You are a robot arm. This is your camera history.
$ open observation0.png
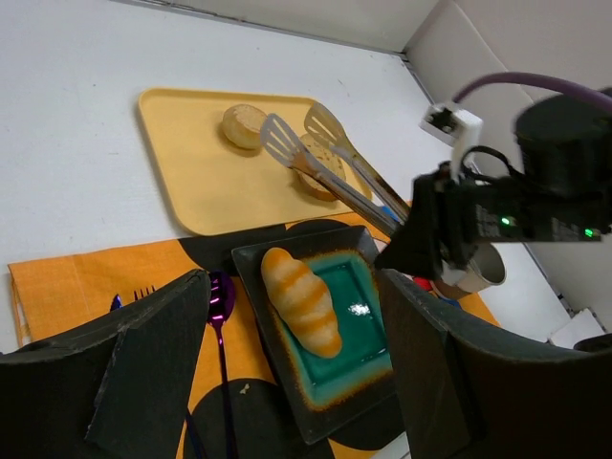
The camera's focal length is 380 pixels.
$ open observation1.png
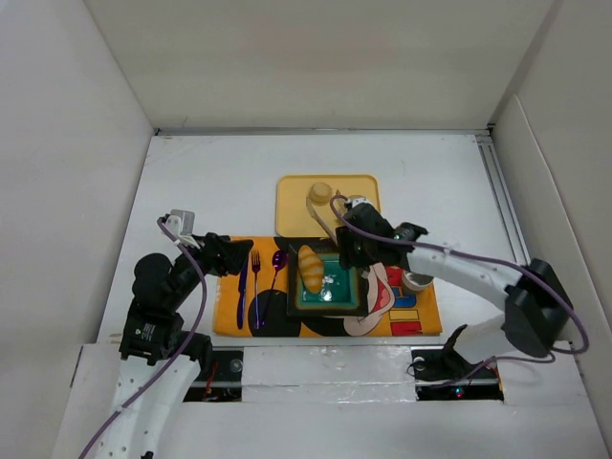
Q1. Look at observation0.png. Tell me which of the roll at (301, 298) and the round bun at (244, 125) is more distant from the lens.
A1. round bun

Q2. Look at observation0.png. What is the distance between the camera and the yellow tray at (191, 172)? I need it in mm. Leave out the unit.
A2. 449

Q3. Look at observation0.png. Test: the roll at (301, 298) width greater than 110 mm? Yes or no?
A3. No

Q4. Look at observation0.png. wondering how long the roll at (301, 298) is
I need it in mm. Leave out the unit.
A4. 128

